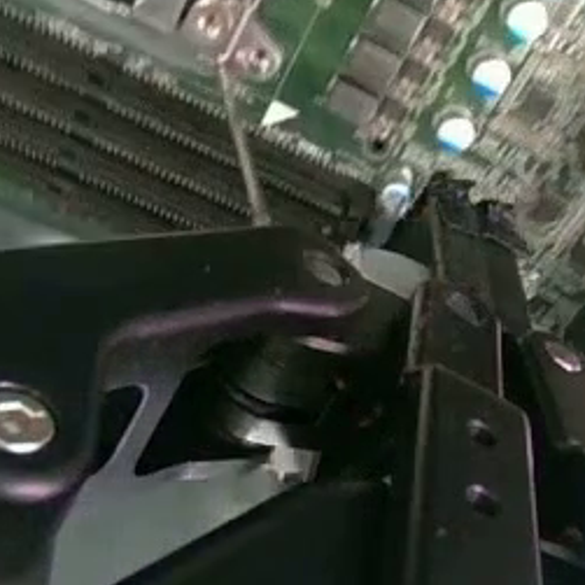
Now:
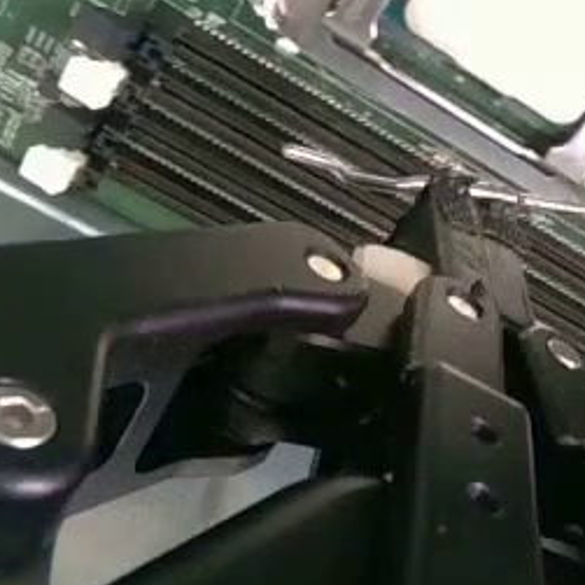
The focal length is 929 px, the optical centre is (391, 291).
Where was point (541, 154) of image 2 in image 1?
[131, 7]
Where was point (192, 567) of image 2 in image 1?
on the gripper
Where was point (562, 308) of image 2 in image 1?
[208, 167]
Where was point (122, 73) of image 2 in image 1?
out of view
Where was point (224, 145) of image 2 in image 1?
out of view
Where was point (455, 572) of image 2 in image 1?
on the gripper
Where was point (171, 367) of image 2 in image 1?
on the gripper
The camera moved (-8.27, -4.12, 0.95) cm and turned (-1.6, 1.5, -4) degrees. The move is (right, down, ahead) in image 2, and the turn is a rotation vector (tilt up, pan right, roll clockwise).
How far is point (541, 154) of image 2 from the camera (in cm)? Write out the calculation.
Same point in image 1: (131, 7)
Lens distortion: small
Without the rotation = (131, 7) rotated by (1.6, -1.5, 4) degrees = (124, -43)
Shift in x = 124 - 541 = -417 px
Pixels from centre = 124 - 391 = -267 px
Depth = (focal length * move right - pixels from centre * move ahead) / shift = (929 * (-8.27) - (-267) * 0.95) / (-417) = (-7682.83 - (-253.65)) / (-417) = -7429.18 / (-417) = 17.8 cm
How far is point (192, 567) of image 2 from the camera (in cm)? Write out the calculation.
Same point in image 1: it moves with the camera, so can't triangulate
Estimated depth: about 7.0 cm
